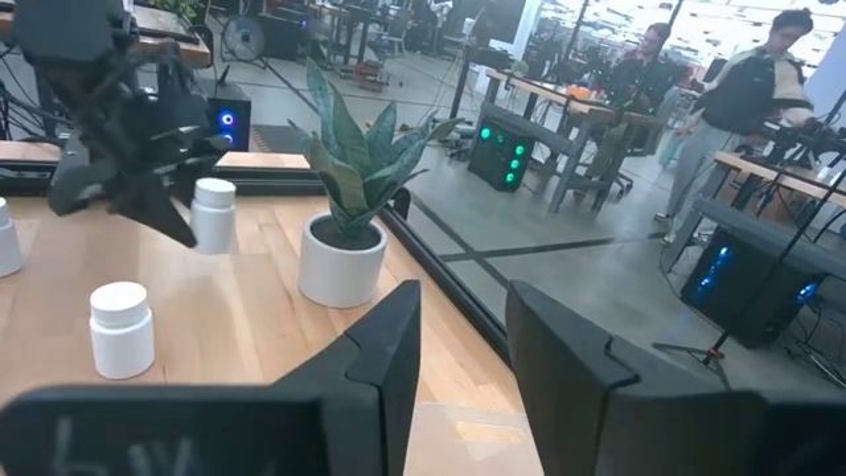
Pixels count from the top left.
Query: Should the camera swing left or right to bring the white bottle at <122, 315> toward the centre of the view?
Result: left
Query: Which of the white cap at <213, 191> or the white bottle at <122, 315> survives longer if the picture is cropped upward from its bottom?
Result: the white cap
